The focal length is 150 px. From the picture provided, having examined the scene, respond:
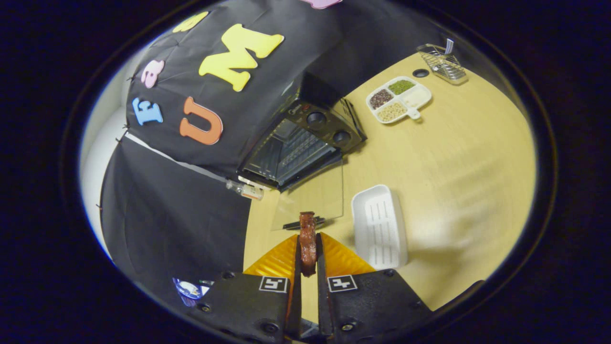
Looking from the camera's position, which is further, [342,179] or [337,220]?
[342,179]

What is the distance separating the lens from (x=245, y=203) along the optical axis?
100.0 cm

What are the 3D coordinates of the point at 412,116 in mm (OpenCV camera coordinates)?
(214, -139, 246)

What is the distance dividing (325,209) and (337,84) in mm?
523

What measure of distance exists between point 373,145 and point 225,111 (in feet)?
2.195

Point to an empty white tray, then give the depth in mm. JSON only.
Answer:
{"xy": [379, 224], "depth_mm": 225}

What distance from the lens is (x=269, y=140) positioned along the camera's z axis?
57.7cm

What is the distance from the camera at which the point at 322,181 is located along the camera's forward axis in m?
0.418

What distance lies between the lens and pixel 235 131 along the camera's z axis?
0.689 meters

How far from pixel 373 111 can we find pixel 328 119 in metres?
0.155

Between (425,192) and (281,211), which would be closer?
(425,192)

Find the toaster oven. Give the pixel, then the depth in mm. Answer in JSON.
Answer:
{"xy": [305, 143], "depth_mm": 480}

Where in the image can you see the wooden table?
(468, 162)

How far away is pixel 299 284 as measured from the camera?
65 millimetres

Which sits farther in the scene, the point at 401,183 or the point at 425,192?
the point at 401,183

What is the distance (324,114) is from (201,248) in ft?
3.691

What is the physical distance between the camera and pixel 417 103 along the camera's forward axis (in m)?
0.236

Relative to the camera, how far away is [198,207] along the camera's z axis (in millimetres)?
800

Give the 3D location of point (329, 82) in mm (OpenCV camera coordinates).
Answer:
(74, -407, 491)

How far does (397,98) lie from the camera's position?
282 millimetres
